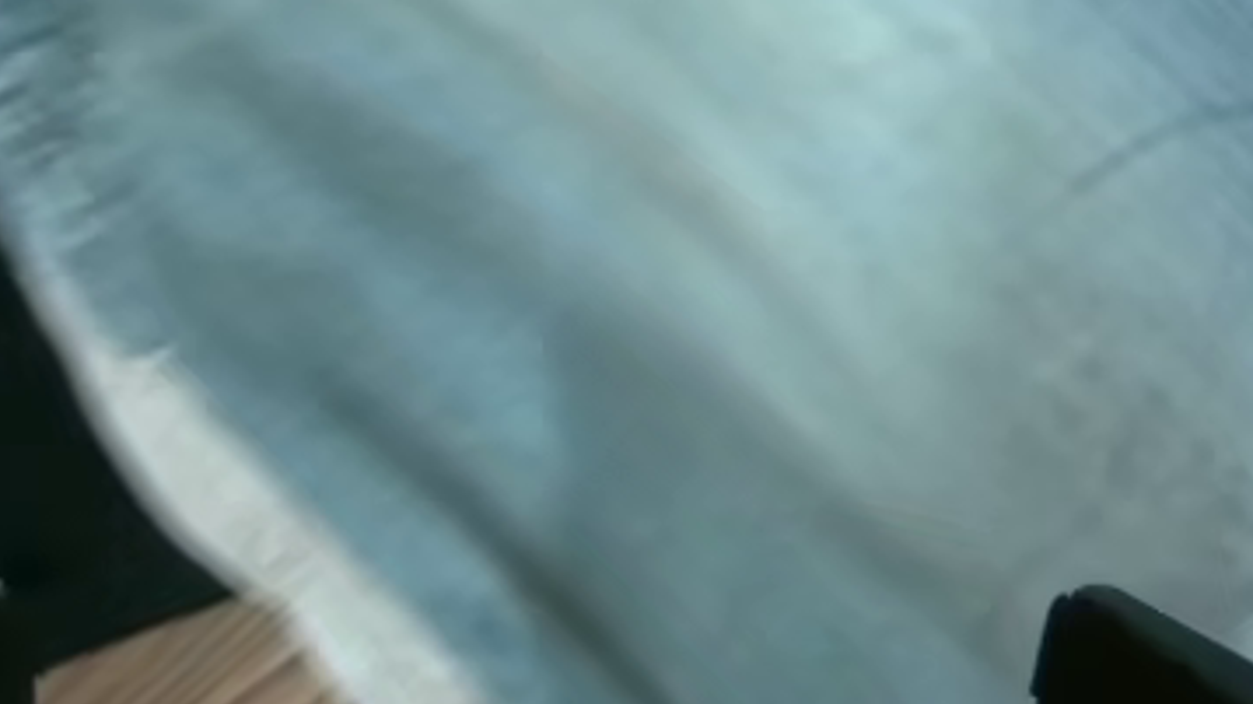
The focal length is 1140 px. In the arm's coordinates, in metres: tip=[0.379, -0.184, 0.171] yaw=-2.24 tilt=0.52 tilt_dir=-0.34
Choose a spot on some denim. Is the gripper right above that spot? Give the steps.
Denim: at (817, 148)
Spot straight below the gripper: (655, 445)
Offset right in the image ≈ 0.031 m
Offset up in the image ≈ 0.059 m
Image right, in the arm's axes = (cos(yaw), sin(yaw)) = (cos(-2.24), sin(-2.24)) = (-0.620, -0.784)
Image up, in the arm's axes = (-sin(yaw), cos(yaw)) = (0.784, -0.620)
Move = offset right × image right + offset up × image up = 0.031 × (-0.620, -0.784) + 0.059 × (0.784, -0.620) = (0.027, -0.061) m
New position = tip + move = (0.379, -0.184) + (0.027, -0.061) = (0.406, -0.245) m
Distance to move = √(0.027² + (-0.061)²) = 0.067 m
Lined up (within 0.02 m)? 0.067 ≥ 0.02, so no
